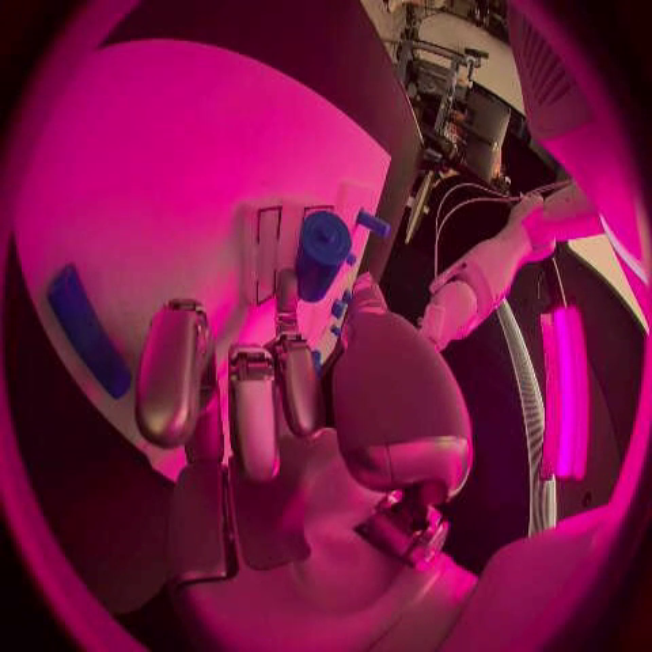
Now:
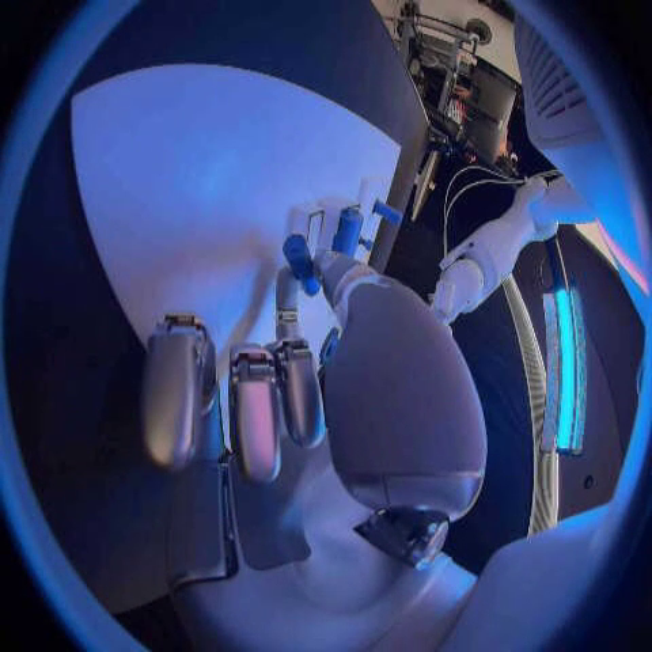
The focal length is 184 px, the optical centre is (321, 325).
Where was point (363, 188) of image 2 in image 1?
[343, 191]
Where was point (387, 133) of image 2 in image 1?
[376, 139]
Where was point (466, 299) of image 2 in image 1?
[458, 324]
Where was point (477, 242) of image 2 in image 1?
[470, 263]
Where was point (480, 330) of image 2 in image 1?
[472, 354]
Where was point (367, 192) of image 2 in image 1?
[349, 197]
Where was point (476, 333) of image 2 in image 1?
[468, 357]
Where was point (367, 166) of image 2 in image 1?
[348, 167]
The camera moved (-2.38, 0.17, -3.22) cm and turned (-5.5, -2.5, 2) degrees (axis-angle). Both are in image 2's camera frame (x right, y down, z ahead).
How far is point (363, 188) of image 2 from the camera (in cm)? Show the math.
Match in image 1: (343, 191)
Lens distortion: too large to triangulate
Depth ~ 19.8 cm
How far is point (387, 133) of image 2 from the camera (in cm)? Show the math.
Match in image 1: (376, 139)
Lens distortion: too large to triangulate
Depth ~ 19.1 cm
